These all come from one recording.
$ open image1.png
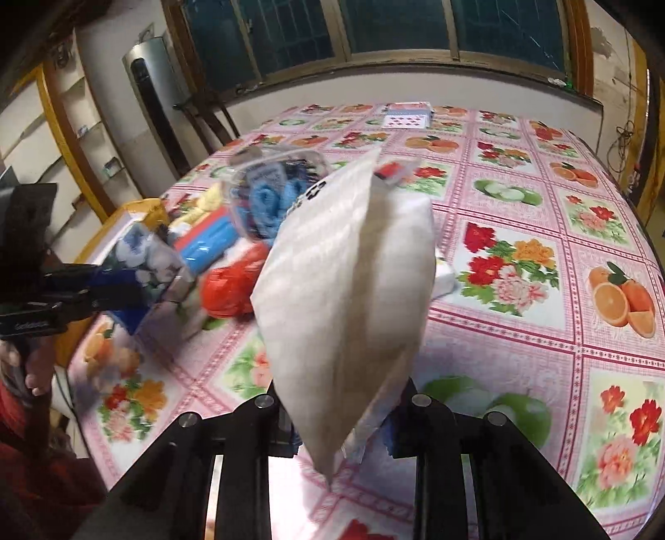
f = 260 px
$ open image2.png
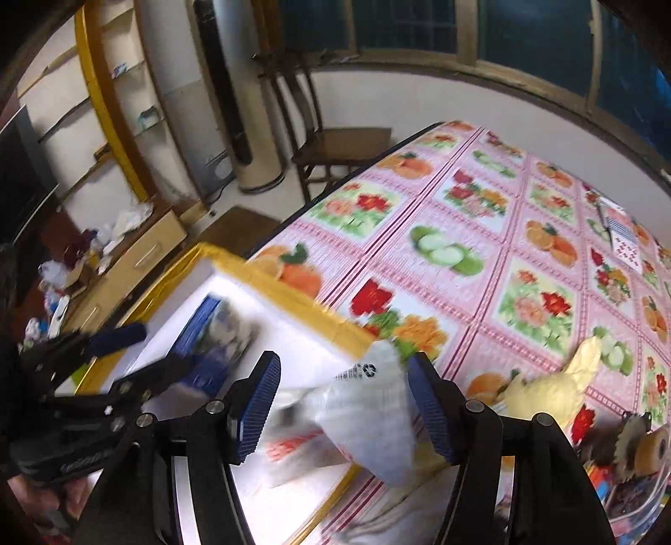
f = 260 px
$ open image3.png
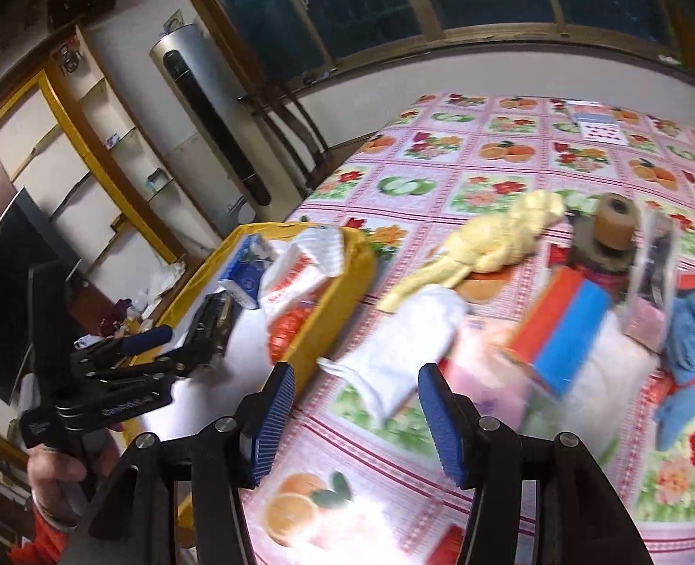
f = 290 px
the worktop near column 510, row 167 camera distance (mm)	323
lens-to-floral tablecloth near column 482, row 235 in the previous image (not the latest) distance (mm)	268
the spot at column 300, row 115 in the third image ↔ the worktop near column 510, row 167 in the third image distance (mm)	1416
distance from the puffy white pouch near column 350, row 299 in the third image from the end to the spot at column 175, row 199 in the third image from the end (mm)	516
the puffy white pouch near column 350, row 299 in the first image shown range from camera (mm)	61
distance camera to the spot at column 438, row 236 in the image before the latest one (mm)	268
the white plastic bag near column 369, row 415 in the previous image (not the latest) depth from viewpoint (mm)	108
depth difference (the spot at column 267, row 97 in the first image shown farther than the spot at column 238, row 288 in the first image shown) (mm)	1239
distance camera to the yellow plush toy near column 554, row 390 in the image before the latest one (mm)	124
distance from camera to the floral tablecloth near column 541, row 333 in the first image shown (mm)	126
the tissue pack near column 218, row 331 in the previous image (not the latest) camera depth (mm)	164
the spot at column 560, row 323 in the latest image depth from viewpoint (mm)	142
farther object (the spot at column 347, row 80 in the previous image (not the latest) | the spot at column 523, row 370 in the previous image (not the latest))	spot at column 347, row 80 in the previous image (not the latest)
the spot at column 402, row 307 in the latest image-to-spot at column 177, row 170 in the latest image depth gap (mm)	1462
